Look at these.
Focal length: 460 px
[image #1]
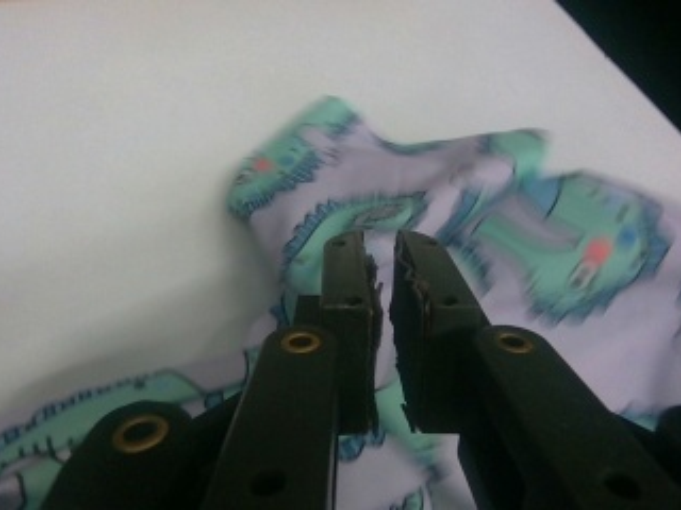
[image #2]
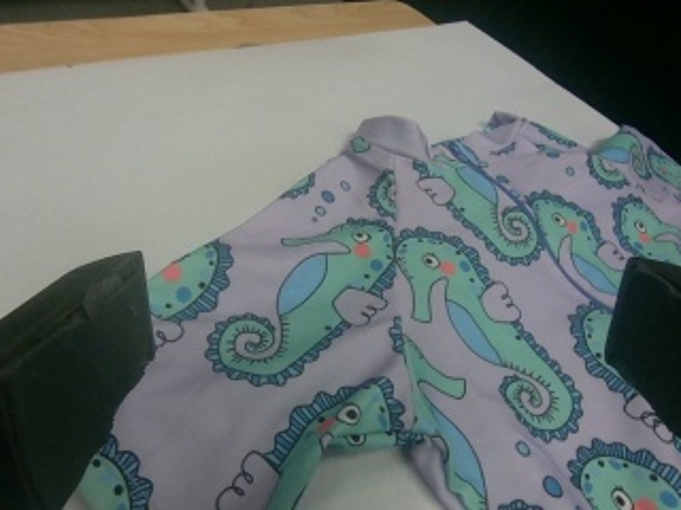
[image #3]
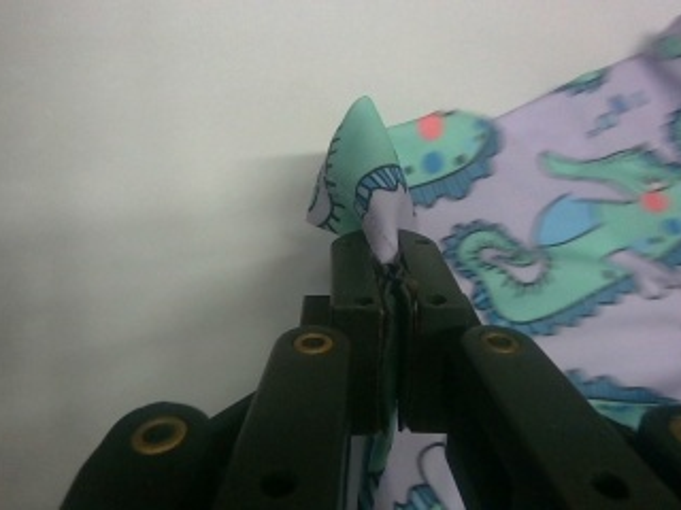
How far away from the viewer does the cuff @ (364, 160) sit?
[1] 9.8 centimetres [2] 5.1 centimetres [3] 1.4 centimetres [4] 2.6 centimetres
[1]
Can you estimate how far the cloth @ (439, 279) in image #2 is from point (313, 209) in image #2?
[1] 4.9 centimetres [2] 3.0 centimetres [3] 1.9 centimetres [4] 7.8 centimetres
[4]
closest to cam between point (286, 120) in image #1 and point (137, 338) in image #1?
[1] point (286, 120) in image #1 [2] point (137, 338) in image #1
[2]
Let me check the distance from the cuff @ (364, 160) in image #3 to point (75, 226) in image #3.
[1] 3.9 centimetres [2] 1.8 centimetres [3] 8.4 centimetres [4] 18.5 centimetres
[3]
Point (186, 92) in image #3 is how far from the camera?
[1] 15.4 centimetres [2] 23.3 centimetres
[1]
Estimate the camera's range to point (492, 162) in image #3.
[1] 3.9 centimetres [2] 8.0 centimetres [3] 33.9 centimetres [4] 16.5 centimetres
[4]
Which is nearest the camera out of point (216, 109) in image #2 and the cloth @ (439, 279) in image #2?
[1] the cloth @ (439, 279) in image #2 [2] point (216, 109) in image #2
[1]
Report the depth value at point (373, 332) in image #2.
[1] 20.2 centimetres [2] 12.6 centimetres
[1]
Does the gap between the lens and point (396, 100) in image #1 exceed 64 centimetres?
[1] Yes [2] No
[2]
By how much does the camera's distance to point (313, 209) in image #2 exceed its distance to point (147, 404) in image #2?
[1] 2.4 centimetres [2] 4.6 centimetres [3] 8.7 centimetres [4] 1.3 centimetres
[3]
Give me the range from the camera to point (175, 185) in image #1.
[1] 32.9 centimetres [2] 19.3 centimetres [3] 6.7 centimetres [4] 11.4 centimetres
[2]
